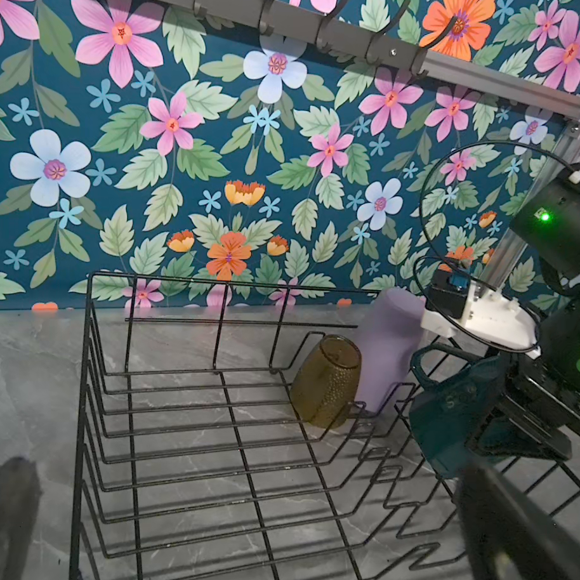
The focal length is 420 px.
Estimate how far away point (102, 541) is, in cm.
35.7
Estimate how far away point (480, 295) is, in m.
0.369
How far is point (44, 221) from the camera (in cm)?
53.6
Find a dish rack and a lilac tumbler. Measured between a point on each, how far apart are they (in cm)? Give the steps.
Dish rack: at (241, 510), depth: about 41.2 cm
Lilac tumbler: at (389, 333), depth: about 49.3 cm
Offset across the image: about 22.2 cm
Depth offset = 49.3 - 41.2 = 8.1 cm
Total distance = sqrt(offset across the image^2 + depth offset^2) = sqrt(22.2^2 + 8.1^2) = 23.6 cm
